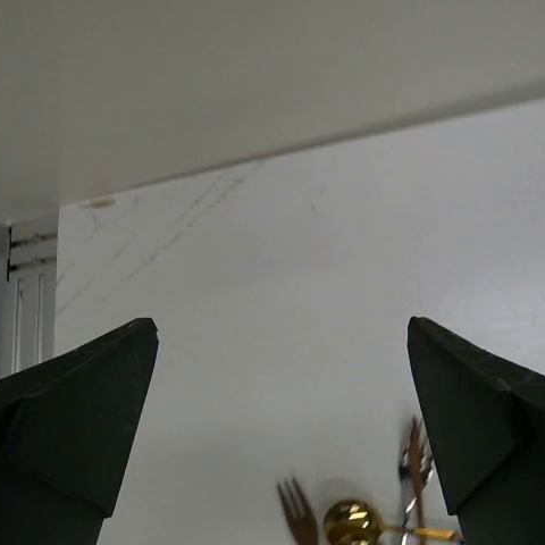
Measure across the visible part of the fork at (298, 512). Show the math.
Physical span ≈ 2.3 cm
Endpoints: (286, 518), (311, 508)
Apparent span = √((311 - 286)² + (518 - 508)²) = 27 px
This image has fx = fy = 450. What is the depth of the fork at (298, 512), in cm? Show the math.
Depth = focal length × physical span / apparent span = 450 × 2.3 / 27 = 38.3 cm
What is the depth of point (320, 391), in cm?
39.0
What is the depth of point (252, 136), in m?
0.423
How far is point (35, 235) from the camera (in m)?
0.524
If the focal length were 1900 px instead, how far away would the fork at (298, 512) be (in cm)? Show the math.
Depth = focal length × physical span / apparent span = 1900 × 2.3 / 27 = 161.9 cm
